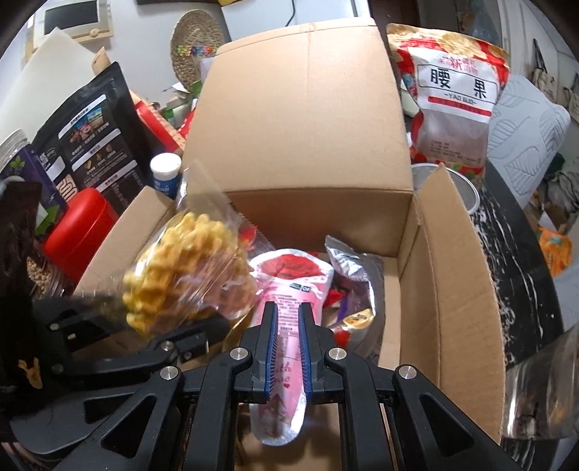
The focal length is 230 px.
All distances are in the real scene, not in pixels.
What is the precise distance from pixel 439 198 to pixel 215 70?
11.87 inches

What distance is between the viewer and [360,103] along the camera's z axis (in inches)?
6.98

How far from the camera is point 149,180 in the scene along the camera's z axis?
254 millimetres

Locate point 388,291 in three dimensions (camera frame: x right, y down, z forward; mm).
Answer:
(95, 53, 200)

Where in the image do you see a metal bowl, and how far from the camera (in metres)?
(467,187), 0.208 metres

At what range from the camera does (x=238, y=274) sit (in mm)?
136

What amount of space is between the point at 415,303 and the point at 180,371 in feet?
0.506

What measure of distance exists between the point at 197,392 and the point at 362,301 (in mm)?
128

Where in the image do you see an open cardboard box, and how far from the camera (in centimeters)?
(452,292), 9.2 centimeters

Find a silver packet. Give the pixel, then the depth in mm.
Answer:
(352, 269), 175 mm

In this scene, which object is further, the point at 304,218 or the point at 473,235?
the point at 304,218

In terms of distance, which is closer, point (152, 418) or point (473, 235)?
point (152, 418)

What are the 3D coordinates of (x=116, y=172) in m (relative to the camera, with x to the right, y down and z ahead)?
(-0.217, -0.082, 0.221)

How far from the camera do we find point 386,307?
190 millimetres

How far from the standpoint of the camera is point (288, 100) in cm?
19.8

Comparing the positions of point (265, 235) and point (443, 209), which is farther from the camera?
point (265, 235)

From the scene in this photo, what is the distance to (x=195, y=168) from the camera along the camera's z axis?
219mm

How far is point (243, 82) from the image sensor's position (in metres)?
0.219

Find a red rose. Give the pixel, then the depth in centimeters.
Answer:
[292,277], 17.6 centimeters

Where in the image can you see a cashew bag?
(460, 87)

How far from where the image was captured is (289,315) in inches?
5.90

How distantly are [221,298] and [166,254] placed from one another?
1.65 inches

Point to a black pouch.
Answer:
[88,143]
